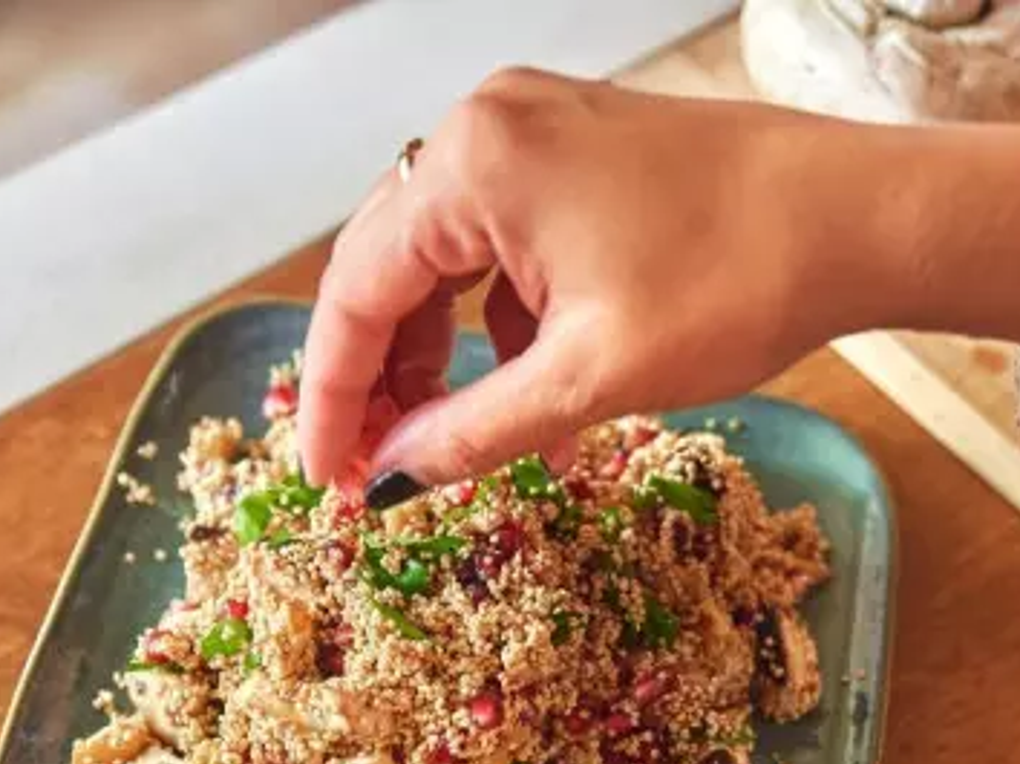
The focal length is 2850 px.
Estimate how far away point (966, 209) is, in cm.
56.2
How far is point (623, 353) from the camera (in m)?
0.557
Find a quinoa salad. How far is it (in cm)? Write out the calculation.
Pixel: (468, 681)
Endpoints: (99, 704), (813, 664)
Apparent size = √((813 - 99)² + (704 - 664)²) = 715 px
Real size ≈ 16.1 cm
Distance = focal length × real size / apparent size = 2850 × 16.1 / 715 = 64.2 cm
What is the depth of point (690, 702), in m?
0.651
